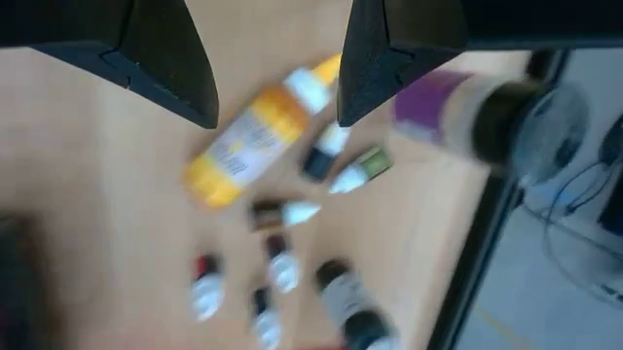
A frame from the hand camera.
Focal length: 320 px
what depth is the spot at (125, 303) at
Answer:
Approximately 22.2 centimetres.
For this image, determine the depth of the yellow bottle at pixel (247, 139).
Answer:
Approximately 17.3 centimetres.
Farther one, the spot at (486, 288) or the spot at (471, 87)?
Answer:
The spot at (486, 288).
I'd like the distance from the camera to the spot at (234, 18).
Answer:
Approximately 17.8 centimetres.
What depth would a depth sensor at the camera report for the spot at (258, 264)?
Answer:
Approximately 24.3 centimetres.
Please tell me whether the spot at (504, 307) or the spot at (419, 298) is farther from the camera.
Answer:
The spot at (504, 307).
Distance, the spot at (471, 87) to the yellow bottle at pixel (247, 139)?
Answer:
Approximately 11.7 centimetres.
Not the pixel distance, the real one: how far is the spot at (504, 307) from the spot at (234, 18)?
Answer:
Approximately 229.6 centimetres.
